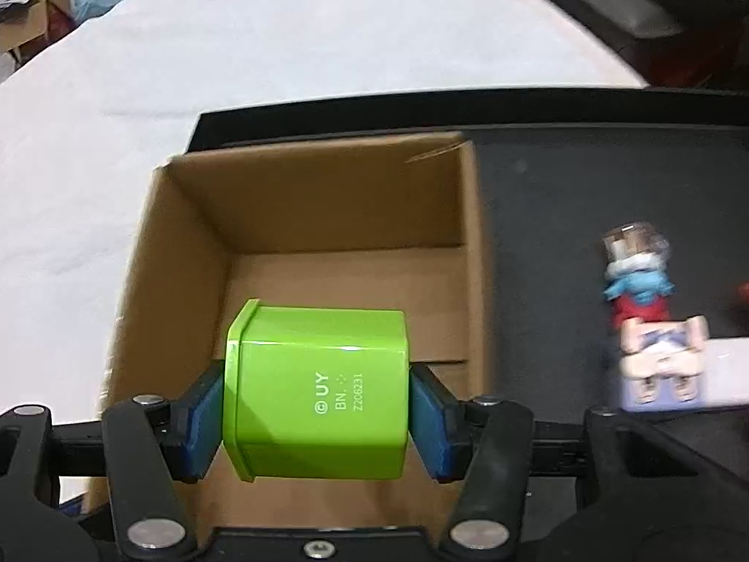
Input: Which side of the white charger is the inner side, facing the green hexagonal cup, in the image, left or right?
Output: left
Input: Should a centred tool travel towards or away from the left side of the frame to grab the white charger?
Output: away from
